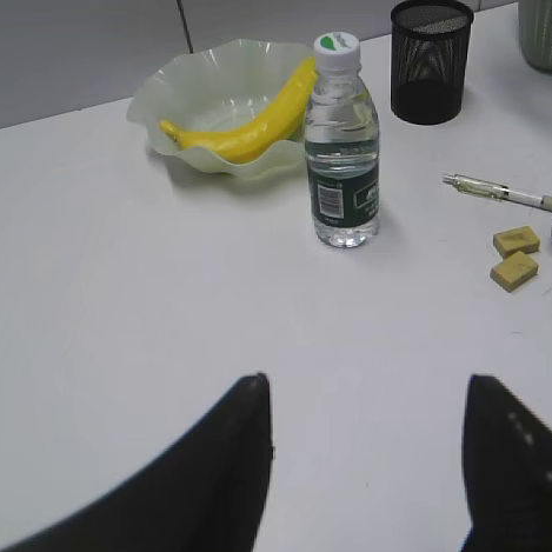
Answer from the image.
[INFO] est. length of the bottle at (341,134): 17cm
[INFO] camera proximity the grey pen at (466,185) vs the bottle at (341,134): the bottle
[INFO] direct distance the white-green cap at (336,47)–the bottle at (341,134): 6cm
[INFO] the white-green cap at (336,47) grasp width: 3cm
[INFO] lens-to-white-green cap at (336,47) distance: 38cm
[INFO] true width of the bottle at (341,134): 5cm
